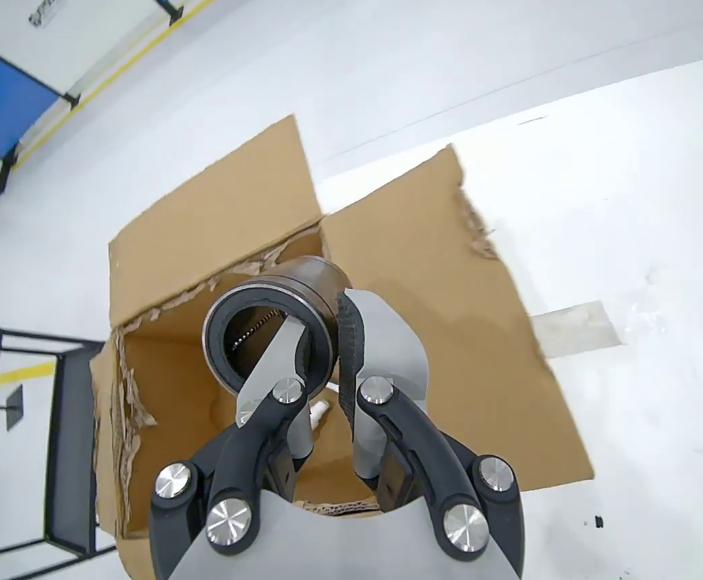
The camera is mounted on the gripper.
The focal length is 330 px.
Q1. Determine whether pixel column 48, row 257 is located at a distance greater than 200 centimeters from the camera. (Y/N)
A1. Y

Q2. depth of pixel column 93, row 334
Use a full sentence.
A2. Along the camera's viewing axis, pixel column 93, row 334 is 187.6 centimeters out.

Q3. Calculate the distance from pixel column 647, row 557 to pixel column 598, row 228. Use a full sentence.
A3. The direct distance between pixel column 647, row 557 and pixel column 598, row 228 works out to 31.3 centimeters.

